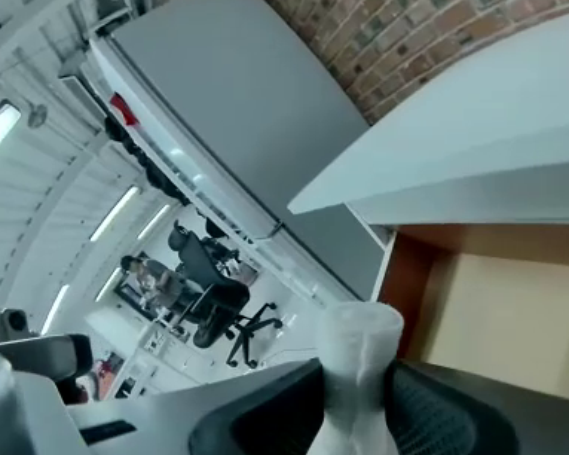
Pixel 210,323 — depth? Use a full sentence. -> Pixel 210,323 lies at roughly 170.8 cm from the camera.
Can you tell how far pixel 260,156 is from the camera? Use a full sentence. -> The distance between the lens and pixel 260,156 is 68.8 cm.
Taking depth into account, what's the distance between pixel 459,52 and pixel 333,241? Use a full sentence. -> The distance from pixel 459,52 to pixel 333,241 is 70.8 cm.
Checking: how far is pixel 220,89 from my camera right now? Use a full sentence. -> The distance from the camera to pixel 220,89 is 65.5 cm.
